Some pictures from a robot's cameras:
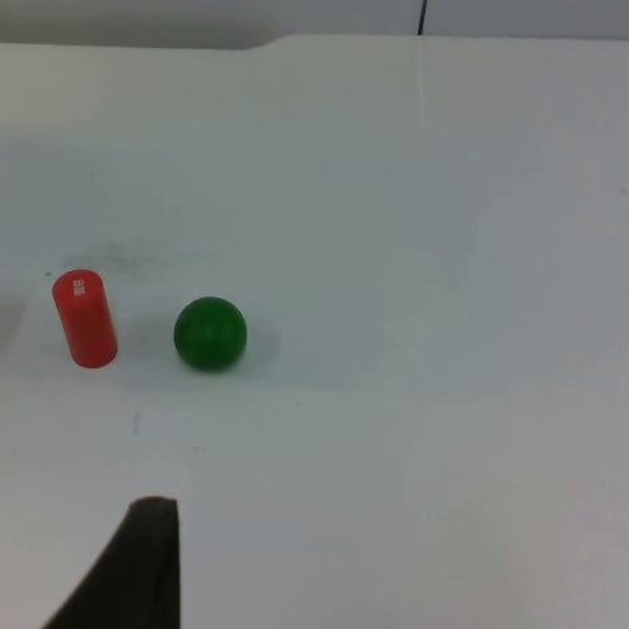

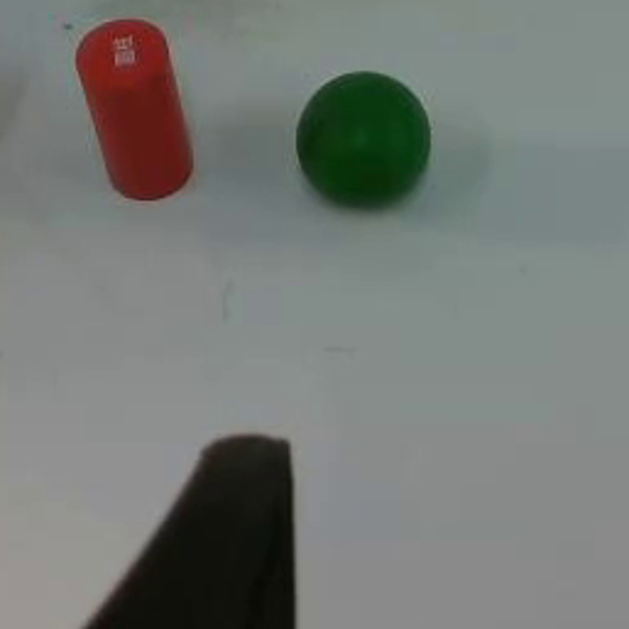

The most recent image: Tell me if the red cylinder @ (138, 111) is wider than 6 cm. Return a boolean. false
